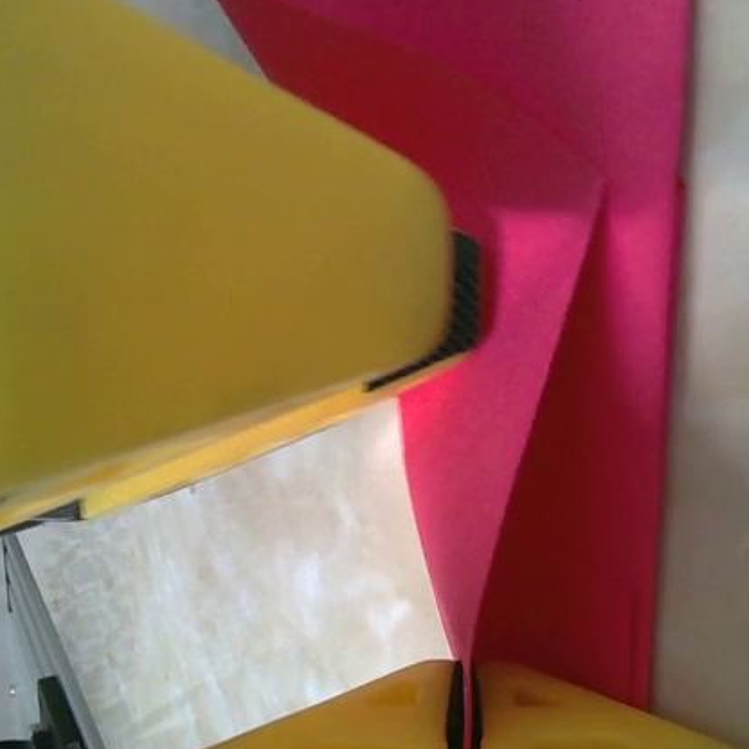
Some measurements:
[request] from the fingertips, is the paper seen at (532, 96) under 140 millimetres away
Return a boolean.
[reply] True
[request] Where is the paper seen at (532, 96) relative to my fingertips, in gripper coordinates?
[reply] 7 millimetres to the right, 71 millimetres up, 17 millimetres forward
